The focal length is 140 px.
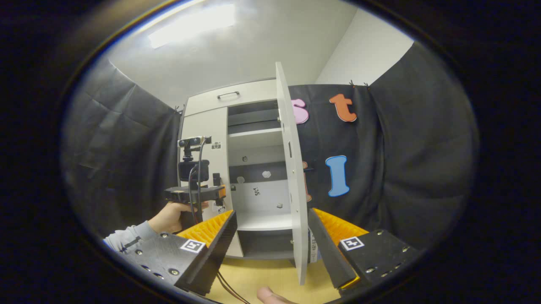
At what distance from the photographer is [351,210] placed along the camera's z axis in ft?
2.52

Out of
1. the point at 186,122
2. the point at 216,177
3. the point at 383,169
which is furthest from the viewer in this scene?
the point at 383,169

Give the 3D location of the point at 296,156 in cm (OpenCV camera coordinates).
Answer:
(4.8, 0.2, 25.1)

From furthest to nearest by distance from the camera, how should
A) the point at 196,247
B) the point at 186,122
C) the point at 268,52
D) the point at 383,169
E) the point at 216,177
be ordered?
the point at 268,52
the point at 383,169
the point at 186,122
the point at 216,177
the point at 196,247

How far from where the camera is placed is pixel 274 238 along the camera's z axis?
2.058 feet

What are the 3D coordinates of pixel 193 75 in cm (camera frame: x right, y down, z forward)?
(-134.0, -155.3, 165.5)

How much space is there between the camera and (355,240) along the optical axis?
0.219ft

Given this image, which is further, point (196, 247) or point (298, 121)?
point (298, 121)

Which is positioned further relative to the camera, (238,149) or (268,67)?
(268,67)

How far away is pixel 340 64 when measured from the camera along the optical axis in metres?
1.35

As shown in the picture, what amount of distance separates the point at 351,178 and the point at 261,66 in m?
2.28

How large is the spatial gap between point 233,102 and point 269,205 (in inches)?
27.81

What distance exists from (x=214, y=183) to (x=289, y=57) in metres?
2.38

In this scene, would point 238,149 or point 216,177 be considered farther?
point 238,149

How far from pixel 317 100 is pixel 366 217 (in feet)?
3.60

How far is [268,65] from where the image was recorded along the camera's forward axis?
1.83 metres

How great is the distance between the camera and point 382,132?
2.500 ft

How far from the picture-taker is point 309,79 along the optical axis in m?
2.29

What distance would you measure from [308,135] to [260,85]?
1.599 feet

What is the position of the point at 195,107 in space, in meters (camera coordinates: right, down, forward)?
(-0.396, -0.280, 0.584)

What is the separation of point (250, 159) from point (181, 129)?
46.4 cm

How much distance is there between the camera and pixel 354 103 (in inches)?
34.21

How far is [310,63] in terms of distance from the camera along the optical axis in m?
1.84
